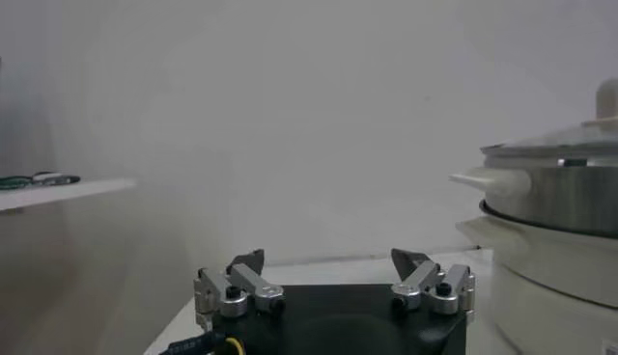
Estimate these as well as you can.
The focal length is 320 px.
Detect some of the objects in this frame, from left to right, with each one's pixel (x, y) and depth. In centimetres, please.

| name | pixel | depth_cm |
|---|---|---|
| green cable | [14, 181] | 49.6 |
| white wall shelf | [25, 197] | 36.8 |
| white electric steamer pot | [549, 204] | 27.1 |

